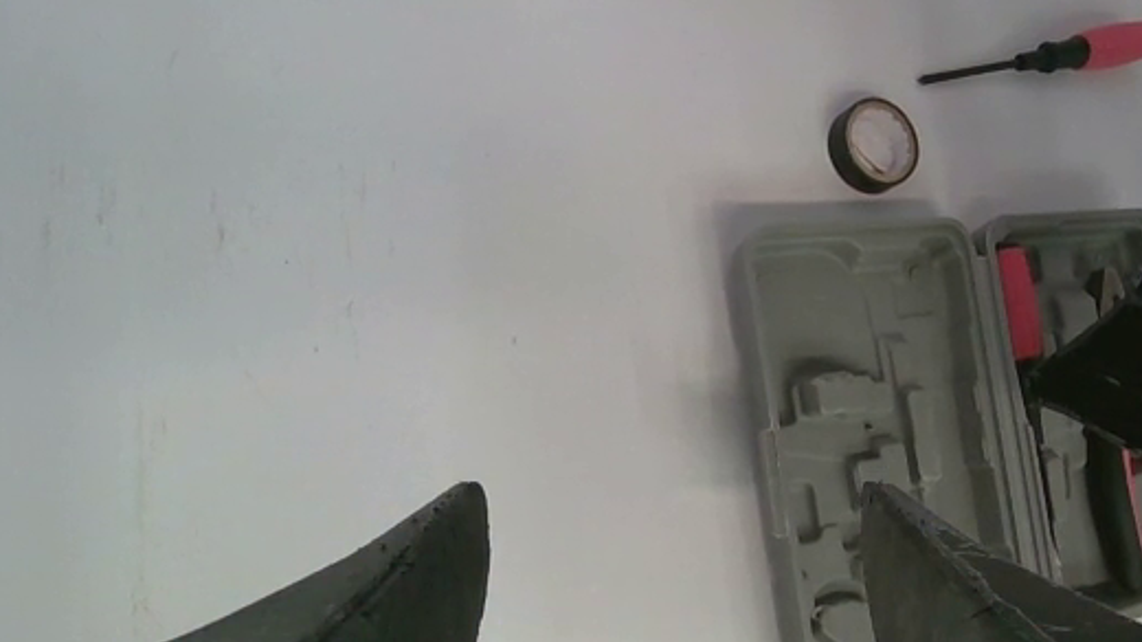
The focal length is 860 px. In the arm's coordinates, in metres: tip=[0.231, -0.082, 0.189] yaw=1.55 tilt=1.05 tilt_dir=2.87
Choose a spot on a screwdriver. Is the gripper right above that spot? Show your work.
Screwdriver: pixel (1110, 45)
Where the gripper would land: (482, 505)
Error right in the image ≈ 0.318 m
Error up in the image ≈ 0.240 m
Image right, in the arm's axes = (cos(yaw), sin(yaw)) = (cos(1.55), sin(1.55)) = (0.021, 1.000)
Image up, in the arm's axes = (-sin(yaw), cos(yaw)) = (-1.000, 0.021)
Move = error right × image right + error up × image up = 0.318 × (0.021, 1.000) + 0.240 × (-1.000, 0.021) = (-0.233, 0.323) m
New position = tip + move = (0.231, -0.082) + (-0.233, 0.323) = (-0.002, 0.241) m
Distance to move = √((-0.233)² + 0.323²) = 0.398 m
Lined up (within 0.02 m)? 0.398 ≥ 0.02, so no
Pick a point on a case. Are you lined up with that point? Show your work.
Case: pixel (870, 319)
Where the gripper would land: (482, 505)
Error right in the image ≈ 0.170 m
Error up in the image ≈ 0.082 m
Image right, in the arm's axes = (cos(yaw), sin(yaw)) = (cos(1.55), sin(1.55)) = (0.021, 1.000)
Image up, in the arm's axes = (-sin(yaw), cos(yaw)) = (-1.000, 0.021)
Move = error right × image right + error up × image up = 0.170 × (0.021, 1.000) + 0.082 × (-1.000, 0.021) = (-0.078, 0.172) m
New position = tip + move = (0.231, -0.082) + (-0.078, 0.172) = (0.153, 0.090) m
Distance to move = √((-0.078)² + 0.172²) = 0.189 m
Lined up (within 0.02 m)? 0.189 ≥ 0.02, so no
